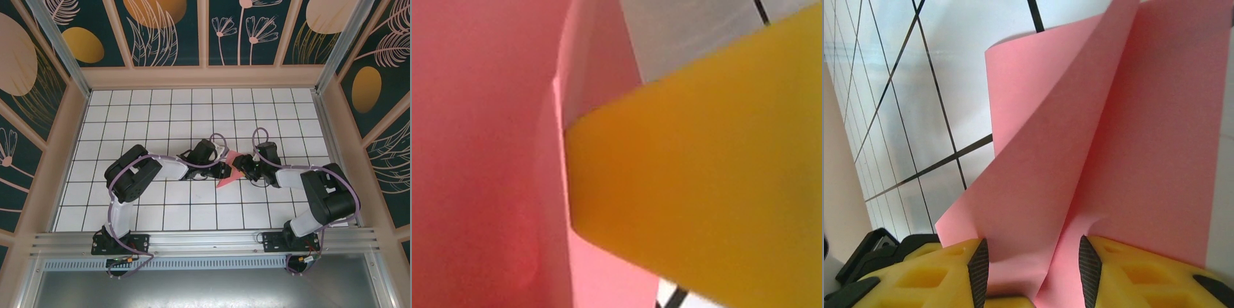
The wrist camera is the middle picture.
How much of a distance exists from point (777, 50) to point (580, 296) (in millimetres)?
77

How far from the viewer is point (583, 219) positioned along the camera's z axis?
72mm

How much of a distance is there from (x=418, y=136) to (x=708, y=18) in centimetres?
10.0

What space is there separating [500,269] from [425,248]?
0.052 ft

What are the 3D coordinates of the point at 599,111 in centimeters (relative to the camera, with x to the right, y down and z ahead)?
(-0.2, -0.5, 7.0)

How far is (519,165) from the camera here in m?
0.109

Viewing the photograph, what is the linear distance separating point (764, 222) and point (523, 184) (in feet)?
0.204

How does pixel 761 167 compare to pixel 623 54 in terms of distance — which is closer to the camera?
pixel 761 167

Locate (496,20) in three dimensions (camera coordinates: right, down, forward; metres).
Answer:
(-0.023, -0.025, 0.109)

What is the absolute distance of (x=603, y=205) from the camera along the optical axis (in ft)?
0.228

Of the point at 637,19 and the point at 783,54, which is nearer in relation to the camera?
the point at 783,54

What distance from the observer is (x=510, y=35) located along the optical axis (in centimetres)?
11.1

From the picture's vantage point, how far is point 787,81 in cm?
5.3

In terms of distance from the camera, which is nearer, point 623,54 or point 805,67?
point 805,67

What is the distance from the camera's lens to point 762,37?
55mm

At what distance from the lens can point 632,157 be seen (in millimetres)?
66

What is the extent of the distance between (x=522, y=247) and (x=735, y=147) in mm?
61

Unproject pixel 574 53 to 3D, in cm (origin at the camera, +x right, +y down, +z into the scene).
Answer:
(-0.9, -2.2, 12.4)

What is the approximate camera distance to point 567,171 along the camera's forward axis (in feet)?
0.240

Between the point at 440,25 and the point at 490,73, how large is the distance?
13mm

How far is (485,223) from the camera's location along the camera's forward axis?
3.99 inches
